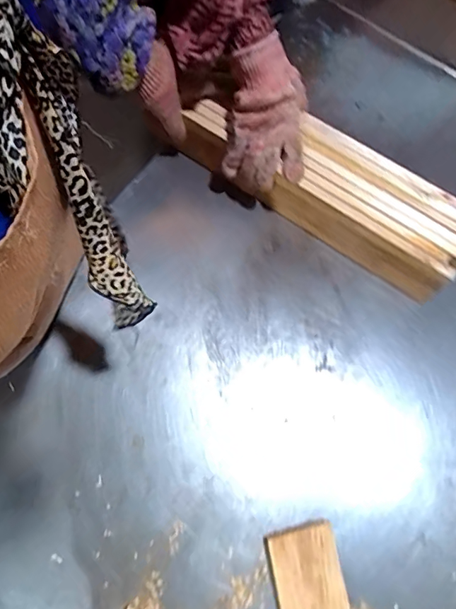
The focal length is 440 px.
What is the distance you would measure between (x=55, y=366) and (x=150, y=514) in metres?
0.229

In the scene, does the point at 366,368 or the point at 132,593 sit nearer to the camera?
the point at 132,593

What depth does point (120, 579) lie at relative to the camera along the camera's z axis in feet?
1.656

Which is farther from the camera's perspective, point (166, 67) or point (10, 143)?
point (166, 67)

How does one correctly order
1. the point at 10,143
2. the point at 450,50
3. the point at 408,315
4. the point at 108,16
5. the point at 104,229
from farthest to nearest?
the point at 450,50
the point at 408,315
the point at 108,16
the point at 104,229
the point at 10,143

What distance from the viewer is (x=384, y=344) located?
62.2cm

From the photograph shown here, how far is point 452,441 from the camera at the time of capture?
1.887ft

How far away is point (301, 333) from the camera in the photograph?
0.614 metres

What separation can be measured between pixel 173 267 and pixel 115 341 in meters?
0.136

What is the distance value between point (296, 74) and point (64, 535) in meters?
0.647

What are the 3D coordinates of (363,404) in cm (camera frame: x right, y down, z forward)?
(18.1, 13.4, 58.7)

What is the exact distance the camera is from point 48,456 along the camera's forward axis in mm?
539

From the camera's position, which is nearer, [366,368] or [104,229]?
[104,229]

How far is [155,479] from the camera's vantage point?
1.779ft

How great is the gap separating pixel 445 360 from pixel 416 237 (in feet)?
0.588

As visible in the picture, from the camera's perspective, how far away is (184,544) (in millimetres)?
521

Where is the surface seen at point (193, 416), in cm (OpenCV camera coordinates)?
(-4.6, 14.9, 57.3)

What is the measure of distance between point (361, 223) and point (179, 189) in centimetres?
27.4

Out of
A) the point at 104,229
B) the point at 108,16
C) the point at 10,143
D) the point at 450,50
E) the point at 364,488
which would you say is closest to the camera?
the point at 10,143

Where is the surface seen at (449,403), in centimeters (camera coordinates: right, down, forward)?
(29.6, 13.4, 59.6)

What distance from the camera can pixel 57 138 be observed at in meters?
0.264

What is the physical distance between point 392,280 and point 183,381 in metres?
0.322

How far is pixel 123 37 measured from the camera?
50.6 cm
